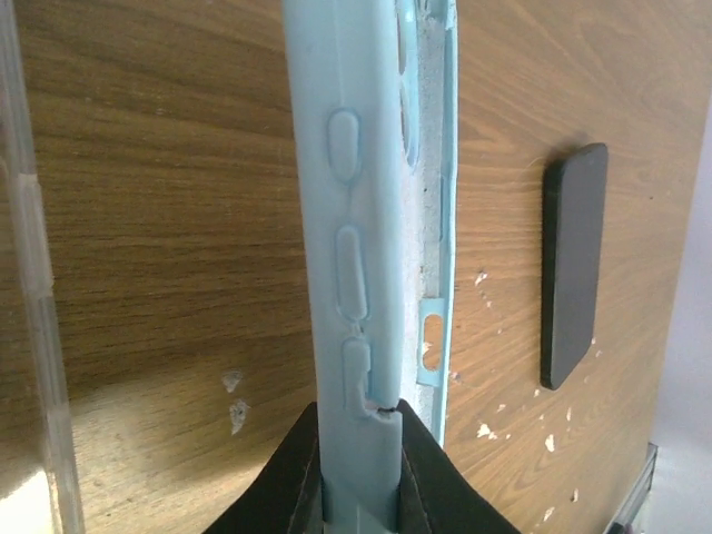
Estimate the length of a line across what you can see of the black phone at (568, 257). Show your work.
Real span: about 14.6 cm
Edge pixels: (558, 386), (577, 150)
Apparent span = sqrt((577 - 558)^2 + (386 - 150)^2) = 237 px
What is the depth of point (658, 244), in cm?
45.6
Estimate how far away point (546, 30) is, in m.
0.207
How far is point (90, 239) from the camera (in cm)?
8.6
